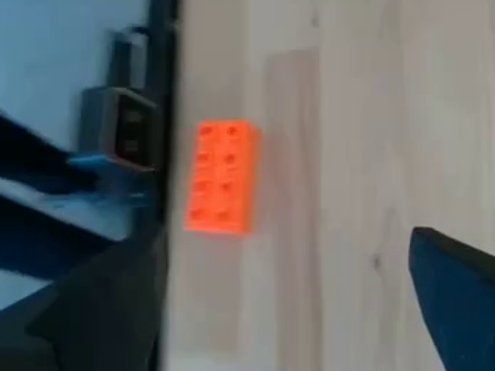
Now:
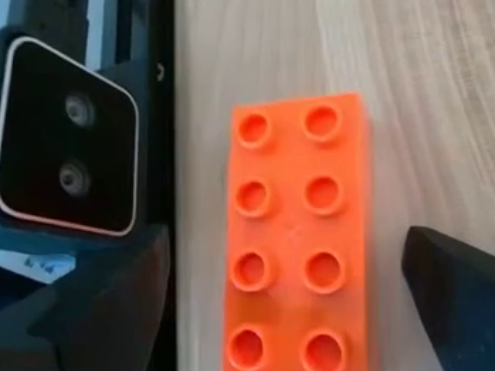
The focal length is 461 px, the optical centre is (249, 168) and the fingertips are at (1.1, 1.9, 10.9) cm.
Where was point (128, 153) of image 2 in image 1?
[153, 133]
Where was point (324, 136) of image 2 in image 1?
[233, 137]
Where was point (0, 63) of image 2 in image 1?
[112, 103]
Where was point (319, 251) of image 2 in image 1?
[227, 182]
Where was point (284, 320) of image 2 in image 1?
[211, 206]
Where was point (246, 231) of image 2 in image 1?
[199, 172]
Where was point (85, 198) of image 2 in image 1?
[137, 152]
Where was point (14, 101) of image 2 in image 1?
[117, 117]
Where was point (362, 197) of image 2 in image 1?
[246, 163]
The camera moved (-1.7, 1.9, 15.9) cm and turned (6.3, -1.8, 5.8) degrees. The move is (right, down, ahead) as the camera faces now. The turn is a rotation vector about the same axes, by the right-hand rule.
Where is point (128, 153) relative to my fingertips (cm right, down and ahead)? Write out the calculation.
In image 1: (153, 133)
Lens distortion: small
Without the rotation = (153, 133) rotated by (-6.3, 1.8, -5.8) degrees = (168, 193)
Shift in x = 168 - 128 = 40 px
Pixels from centre = 168 - 249 = -81 px
Depth = (focal length * move right - pixels from centre * move ahead) / shift = (461 * (-1.7) - (-81) * 15.9) / 40 = (-783.7 - (-1287.9)) / 40 = 504.2 / 40 = 12.6 cm
Right of the camera = (x - centre x) * depth / focal length = (128 - 249) * 12.6 / 461 = -3.3 cm
Down from the camera = (y - centre y) * depth / focal length = (153 - 168) * 12.6 / 461 = -0.4 cm
Offset = (right, down, depth) - fingertips = (-3.3, -0.4, 12.6) - (1.1, 1.9, 10.9) = (-4.4, -2.3, 1.7) cm
Between the fingers? no
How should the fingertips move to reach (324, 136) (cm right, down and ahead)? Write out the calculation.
In image 1: (233, 137)
Lens distortion: small
Without the rotation = (233, 137) rotated by (-6.3, 1.8, -5.8) degrees = (247, 189)
Shift in x = 247 - 324 = -77 px
Pixels from centre = 247 - 249 = -2 px
Depth = (focal length * move right - pixels from centre * move ahead) / shift = (461 * (-1.7) - (-2) * 15.9) / (-77) = (-783.7 - (-31.8)) / (-77) = -751.9 / (-77) = 9.8 cm
Right of the camera = (x - centre x) * depth / focal length = (324 - 249) * 9.8 / 461 = 1.6 cm
Down from the camera = (y - centre y) * depth / focal length = (136 - 168) * 9.8 / 461 = -0.7 cm
Offset = (right, down, depth) - fingertips = (1.6, -0.7, 9.8) - (1.1, 1.9, 10.9) = (0.5, -2.6, -1.1) cm
Between the fingers? no
